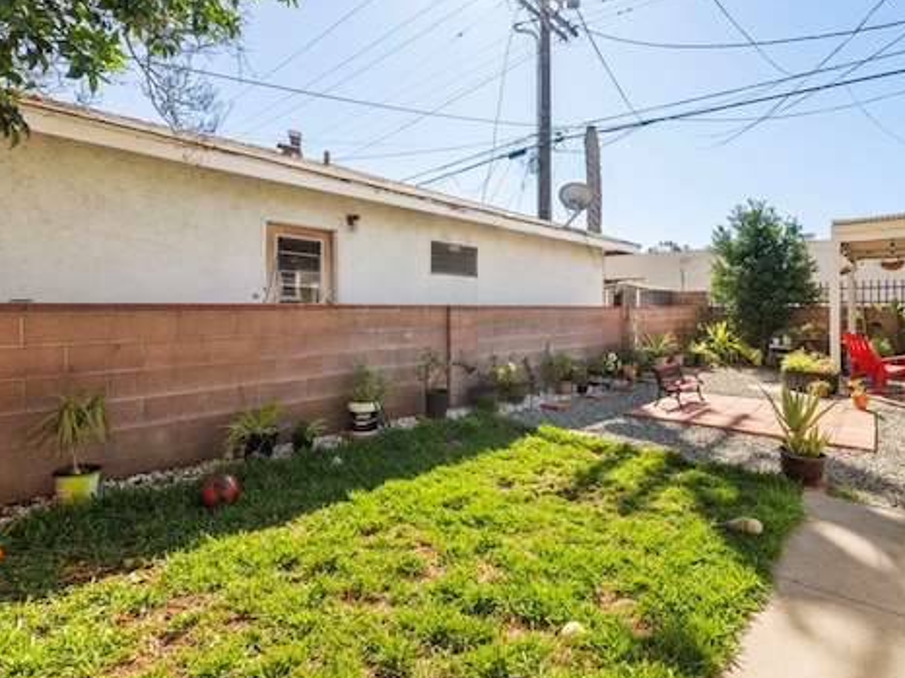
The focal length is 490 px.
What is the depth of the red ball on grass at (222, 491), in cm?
380.5
